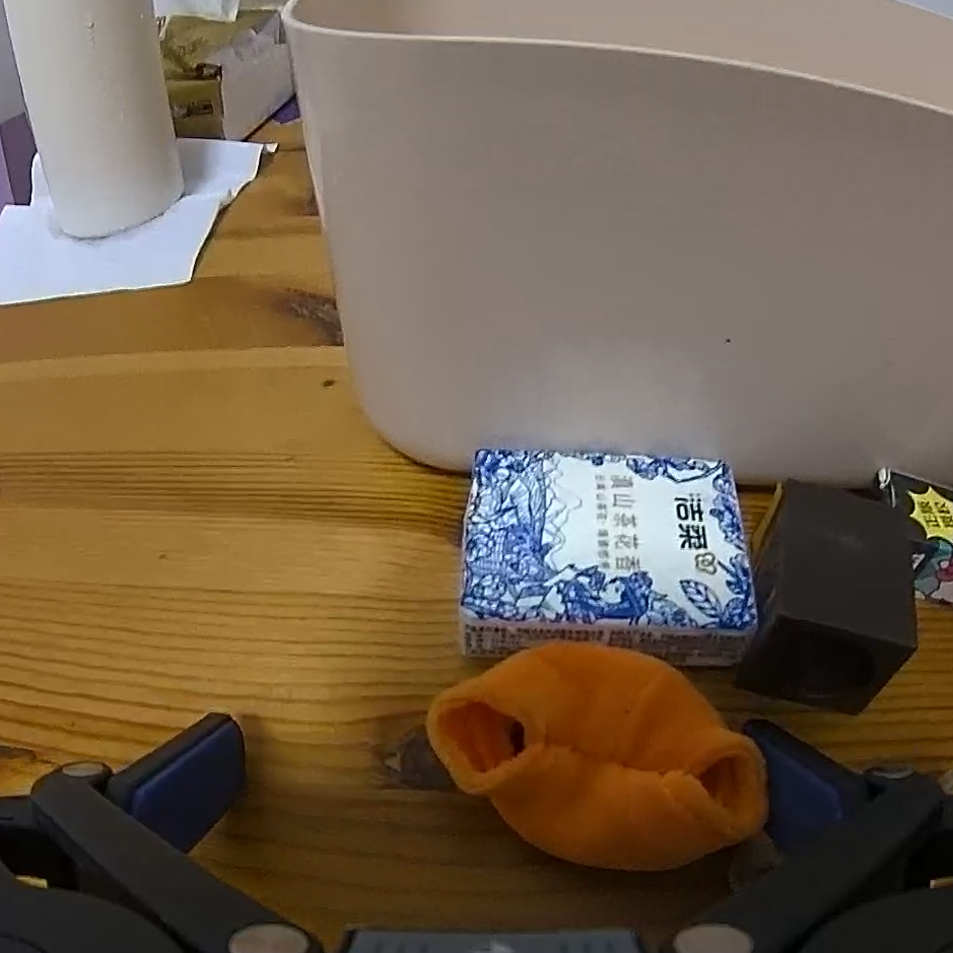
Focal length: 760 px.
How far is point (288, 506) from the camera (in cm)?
19.6
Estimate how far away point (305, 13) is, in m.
0.142
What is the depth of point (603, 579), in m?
0.159
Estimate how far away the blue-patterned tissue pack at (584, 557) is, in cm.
16.8
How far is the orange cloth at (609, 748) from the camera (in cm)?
14.1
